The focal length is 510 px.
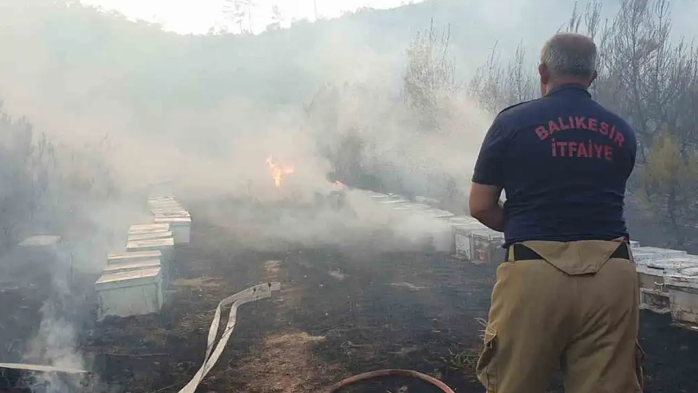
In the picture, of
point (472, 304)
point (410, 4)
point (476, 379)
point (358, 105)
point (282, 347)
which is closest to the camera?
point (476, 379)

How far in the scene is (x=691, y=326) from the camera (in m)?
5.11

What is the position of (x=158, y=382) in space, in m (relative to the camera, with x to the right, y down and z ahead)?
(-1.59, 1.55, 4.23)

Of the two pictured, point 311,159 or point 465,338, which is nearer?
point 465,338

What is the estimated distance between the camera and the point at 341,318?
578 cm

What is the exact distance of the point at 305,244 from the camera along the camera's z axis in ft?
33.0

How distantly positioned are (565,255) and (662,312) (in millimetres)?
4586

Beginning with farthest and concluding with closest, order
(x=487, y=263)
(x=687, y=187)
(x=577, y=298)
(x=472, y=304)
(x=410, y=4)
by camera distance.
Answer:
(x=410, y=4)
(x=687, y=187)
(x=487, y=263)
(x=472, y=304)
(x=577, y=298)

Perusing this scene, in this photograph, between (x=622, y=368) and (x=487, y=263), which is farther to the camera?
(x=487, y=263)

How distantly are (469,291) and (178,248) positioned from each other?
558 centimetres

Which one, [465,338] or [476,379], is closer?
[476,379]

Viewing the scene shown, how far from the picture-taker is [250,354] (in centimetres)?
483

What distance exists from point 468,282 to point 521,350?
553 cm

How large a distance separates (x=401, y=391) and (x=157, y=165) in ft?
63.1

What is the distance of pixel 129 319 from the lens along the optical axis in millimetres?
5805

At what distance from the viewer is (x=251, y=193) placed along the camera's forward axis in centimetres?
1785

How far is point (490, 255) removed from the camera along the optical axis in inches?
322

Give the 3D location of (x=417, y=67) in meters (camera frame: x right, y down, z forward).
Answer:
(2.16, -4.10, 16.32)

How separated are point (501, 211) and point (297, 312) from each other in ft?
14.0

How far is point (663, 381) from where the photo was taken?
4.09 metres

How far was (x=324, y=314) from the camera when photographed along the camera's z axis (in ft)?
19.5

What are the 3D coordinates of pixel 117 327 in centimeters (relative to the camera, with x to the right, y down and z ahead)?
(-254, 144, 558)

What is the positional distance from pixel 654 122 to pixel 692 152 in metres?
2.26
